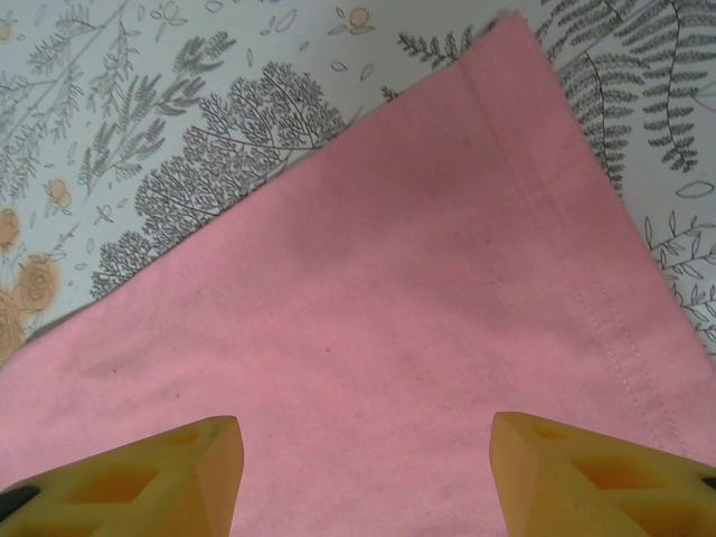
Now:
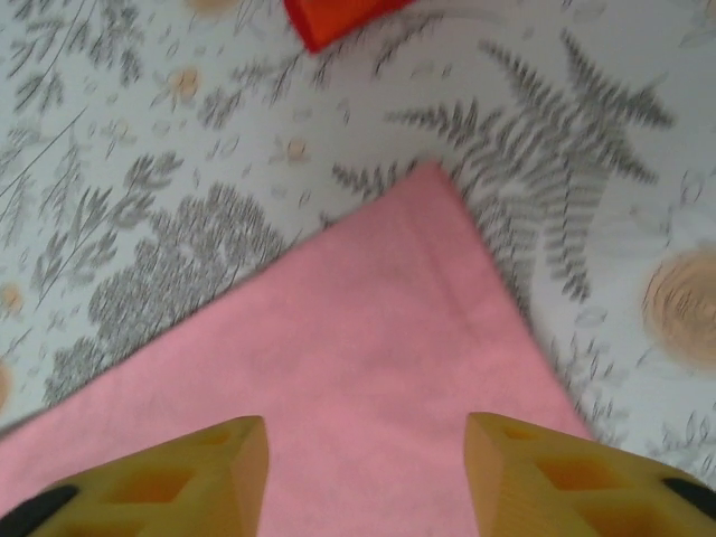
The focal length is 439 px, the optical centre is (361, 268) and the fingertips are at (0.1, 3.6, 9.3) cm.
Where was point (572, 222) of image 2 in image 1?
[679, 80]
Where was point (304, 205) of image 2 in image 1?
[366, 78]
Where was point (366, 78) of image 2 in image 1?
out of view
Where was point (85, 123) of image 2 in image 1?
[134, 8]
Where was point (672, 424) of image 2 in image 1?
out of view
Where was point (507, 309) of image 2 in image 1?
[597, 178]
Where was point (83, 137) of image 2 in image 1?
[132, 22]
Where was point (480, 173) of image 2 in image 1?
[570, 30]
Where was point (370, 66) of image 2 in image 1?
out of view
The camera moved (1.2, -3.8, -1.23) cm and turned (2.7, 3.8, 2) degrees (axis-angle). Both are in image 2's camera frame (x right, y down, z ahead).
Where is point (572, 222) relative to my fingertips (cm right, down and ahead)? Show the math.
Same point in image 1: (679, 80)
Lens distortion: small
Without the rotation = (679, 80) rotated by (-2.7, -3.8, -2) degrees = (625, 102)
Disparity in y = 102 - 222 = -120 px
Pixels from centre = 102 - 268 = -166 px
Depth = (focal length * move down - pixels from centre * move ahead) / disparity = (439 * (-3.8) - (-166) * (-1.23)) / (-120) = (-1668.2 - 204.18) / (-120) = -1872.38 / (-120) = 15.6 cm
Right of the camera = (x - centre x) * depth / focal length = (572 - 361) * 15.6 / 439 = 7.5 cm
Down from the camera = (y - centre y) * depth / focal length = (222 - 268) * 15.6 / 439 = -1.6 cm
Offset = (right, down, depth) - fingertips = (7.5, -1.6, 15.6) - (0.1, 3.6, 9.3) = (7.4, -5.2, 6.3) cm
If I closed now, would that point be between the fingertips? no
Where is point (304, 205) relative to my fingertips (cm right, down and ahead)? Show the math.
Same point in image 1: (366, 78)
Lens distortion: small
Without the rotation = (366, 78) rotated by (-2.7, -3.8, -2) degrees = (331, 102)
Disparity in y = 102 - 205 = -103 px
Pixels from centre = 102 - 268 = -166 px
Depth = (focal length * move down - pixels from centre * move ahead) / disparity = (439 * (-3.8) - (-166) * (-1.23)) / (-103) = (-1668.2 - 204.18) / (-103) = -1872.38 / (-103) = 18.2 cm
Right of the camera = (x - centre x) * depth / focal length = (304 - 361) * 18.2 / 439 = -2.4 cm
Down from the camera = (y - centre y) * depth / focal length = (205 - 268) * 18.2 / 439 = -2.6 cm
Offset = (right, down, depth) - fingertips = (-2.4, -2.6, 18.2) - (0.1, 3.6, 9.3) = (-2.5, -6.2, 8.9) cm
If I closed now, would that point be between the fingertips? no
